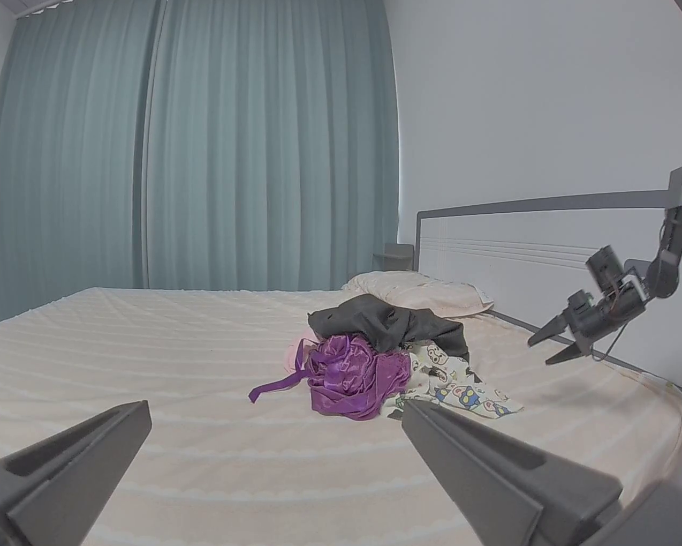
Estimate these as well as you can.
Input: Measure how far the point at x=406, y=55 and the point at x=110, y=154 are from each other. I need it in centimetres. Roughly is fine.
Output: 213
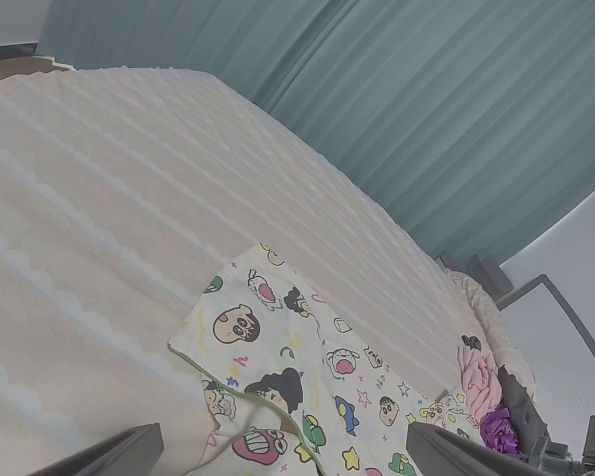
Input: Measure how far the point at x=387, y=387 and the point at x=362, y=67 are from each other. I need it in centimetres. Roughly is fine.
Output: 135
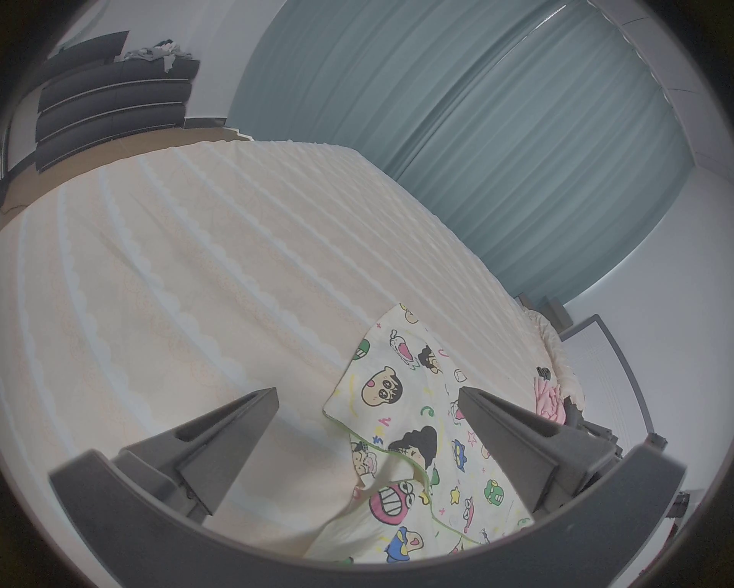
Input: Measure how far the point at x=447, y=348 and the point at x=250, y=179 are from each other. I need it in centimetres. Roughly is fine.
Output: 48
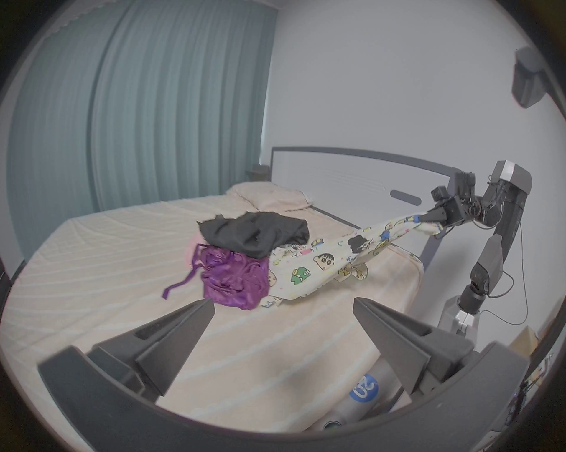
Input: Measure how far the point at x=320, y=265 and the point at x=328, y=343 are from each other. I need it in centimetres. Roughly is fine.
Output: 18
